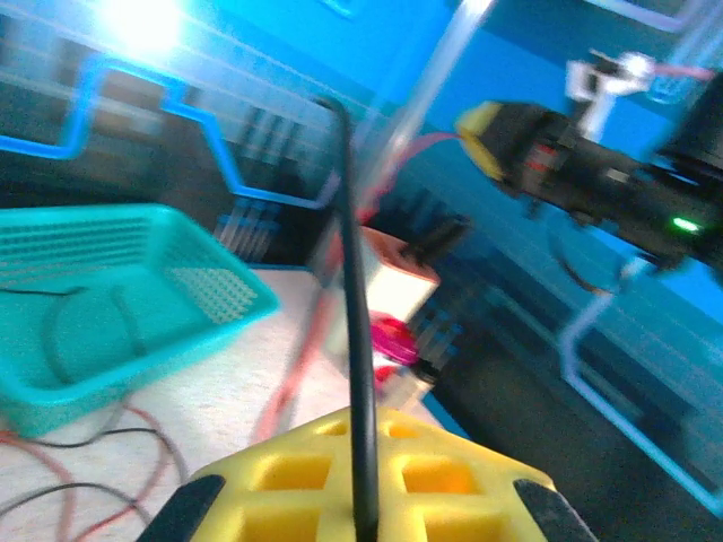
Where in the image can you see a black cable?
[357, 339]

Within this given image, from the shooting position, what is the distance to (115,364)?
52.6cm

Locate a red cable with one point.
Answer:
(423, 141)

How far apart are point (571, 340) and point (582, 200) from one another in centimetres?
44.7

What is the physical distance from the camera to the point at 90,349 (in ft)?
1.715

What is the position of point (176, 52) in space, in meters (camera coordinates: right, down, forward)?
(-0.243, -0.286, 0.572)

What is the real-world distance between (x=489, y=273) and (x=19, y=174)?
720 millimetres

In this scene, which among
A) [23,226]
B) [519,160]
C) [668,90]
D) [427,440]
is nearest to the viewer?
[427,440]

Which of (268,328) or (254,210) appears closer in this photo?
(268,328)

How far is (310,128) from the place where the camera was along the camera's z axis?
2.579 ft

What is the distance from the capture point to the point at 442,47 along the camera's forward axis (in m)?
0.829

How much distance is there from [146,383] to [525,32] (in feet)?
2.644

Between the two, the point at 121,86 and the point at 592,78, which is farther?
the point at 121,86

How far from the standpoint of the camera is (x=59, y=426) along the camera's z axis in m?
0.424

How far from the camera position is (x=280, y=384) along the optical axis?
65.4cm

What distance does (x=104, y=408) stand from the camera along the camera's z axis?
1.563ft

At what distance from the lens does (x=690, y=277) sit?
61.2 centimetres

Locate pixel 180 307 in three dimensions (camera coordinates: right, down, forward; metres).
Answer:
(-0.275, 0.057, 0.666)
